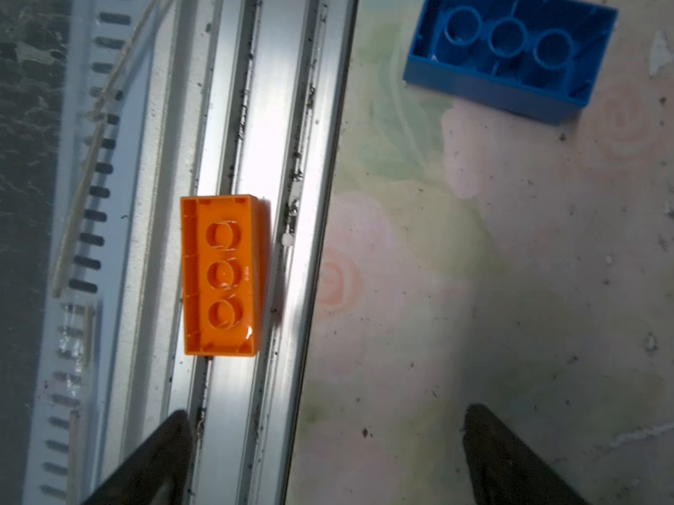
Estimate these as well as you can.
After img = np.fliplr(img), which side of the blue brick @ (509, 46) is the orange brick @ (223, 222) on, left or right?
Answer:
right
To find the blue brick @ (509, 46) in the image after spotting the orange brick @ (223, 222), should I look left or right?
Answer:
right
